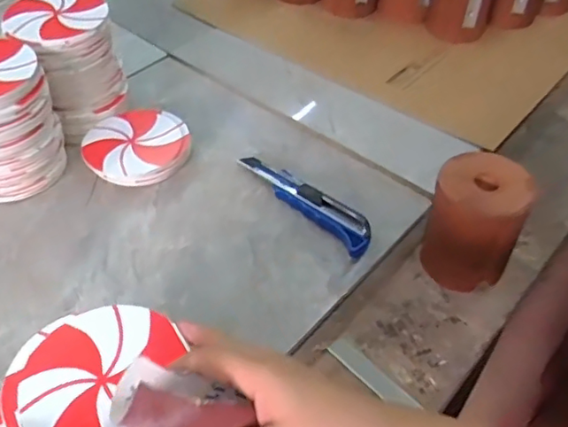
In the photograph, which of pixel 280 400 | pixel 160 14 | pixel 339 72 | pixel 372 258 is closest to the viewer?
pixel 280 400

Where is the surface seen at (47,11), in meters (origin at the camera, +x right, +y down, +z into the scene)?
(-0.238, -0.203, 0.582)

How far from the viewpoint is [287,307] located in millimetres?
493

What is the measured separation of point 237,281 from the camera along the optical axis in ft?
1.67

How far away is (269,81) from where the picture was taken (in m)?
0.71

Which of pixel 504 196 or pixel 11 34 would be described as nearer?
pixel 504 196

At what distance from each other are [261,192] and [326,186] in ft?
0.22

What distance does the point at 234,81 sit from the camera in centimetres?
71.6

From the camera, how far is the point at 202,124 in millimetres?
659

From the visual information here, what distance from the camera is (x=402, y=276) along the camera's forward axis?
1.776 ft

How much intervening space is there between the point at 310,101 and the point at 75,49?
0.26m

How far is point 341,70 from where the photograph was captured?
730 mm

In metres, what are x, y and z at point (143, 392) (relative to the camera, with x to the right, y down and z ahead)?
(-0.070, 0.089, 0.290)

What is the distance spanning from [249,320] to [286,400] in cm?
18.5

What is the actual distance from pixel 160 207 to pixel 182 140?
0.08 meters

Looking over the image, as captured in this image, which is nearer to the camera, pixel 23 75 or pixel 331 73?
pixel 23 75

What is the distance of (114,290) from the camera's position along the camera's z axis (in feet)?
1.65

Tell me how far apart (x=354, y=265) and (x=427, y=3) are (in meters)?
0.46

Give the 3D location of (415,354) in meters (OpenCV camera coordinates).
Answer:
(0.110, 0.118, 0.484)

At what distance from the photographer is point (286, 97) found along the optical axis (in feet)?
2.27

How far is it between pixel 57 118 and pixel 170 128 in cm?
11.1

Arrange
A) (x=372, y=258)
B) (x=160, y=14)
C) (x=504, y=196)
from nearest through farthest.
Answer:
(x=504, y=196) → (x=372, y=258) → (x=160, y=14)

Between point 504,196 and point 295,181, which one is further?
point 295,181
